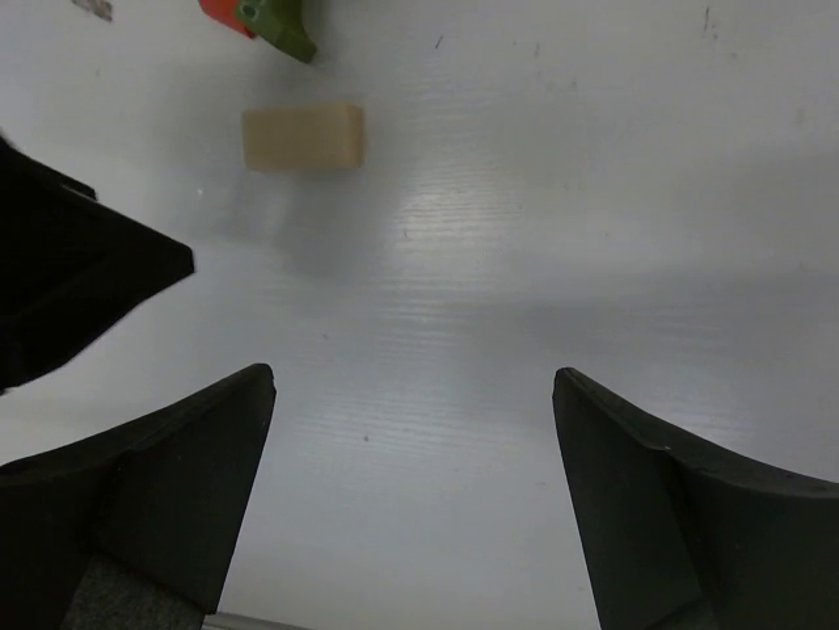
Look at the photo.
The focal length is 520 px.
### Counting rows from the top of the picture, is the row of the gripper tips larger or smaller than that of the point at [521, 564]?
smaller

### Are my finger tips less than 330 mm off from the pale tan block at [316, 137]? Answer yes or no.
yes

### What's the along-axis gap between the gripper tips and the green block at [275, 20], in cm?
16.7

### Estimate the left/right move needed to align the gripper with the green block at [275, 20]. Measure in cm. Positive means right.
-6.6

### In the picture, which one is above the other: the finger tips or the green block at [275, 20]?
the green block at [275, 20]

